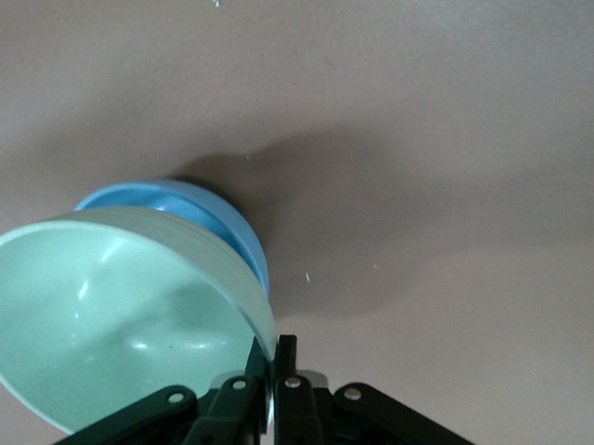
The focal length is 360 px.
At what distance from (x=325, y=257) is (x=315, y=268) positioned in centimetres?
1.2

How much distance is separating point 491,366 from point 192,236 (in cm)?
23.6

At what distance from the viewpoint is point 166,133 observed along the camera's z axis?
0.769ft

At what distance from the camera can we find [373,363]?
0.905 feet

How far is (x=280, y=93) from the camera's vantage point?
0.693 ft

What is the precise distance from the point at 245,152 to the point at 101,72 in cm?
10.4

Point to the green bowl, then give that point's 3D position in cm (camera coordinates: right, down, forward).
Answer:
[118, 314], at (-9.4, 4.9, 18.9)

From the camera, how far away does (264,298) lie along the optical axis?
0.151 metres

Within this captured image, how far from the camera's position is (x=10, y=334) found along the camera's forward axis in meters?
0.155

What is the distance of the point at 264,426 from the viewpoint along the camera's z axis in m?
0.129

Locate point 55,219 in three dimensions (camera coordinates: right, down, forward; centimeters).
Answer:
(-8.5, -0.1, 12.6)

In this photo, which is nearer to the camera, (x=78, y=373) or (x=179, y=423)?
(x=179, y=423)

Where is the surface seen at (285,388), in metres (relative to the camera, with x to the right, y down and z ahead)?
(-0.004, 0.053, 0.114)

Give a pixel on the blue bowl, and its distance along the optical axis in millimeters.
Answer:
(208,216), 218 millimeters

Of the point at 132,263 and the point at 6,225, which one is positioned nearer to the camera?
the point at 132,263

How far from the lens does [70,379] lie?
170 mm

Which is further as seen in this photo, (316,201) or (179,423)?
(316,201)

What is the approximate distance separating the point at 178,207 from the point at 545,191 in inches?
8.53

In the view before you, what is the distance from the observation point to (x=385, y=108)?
0.669 feet
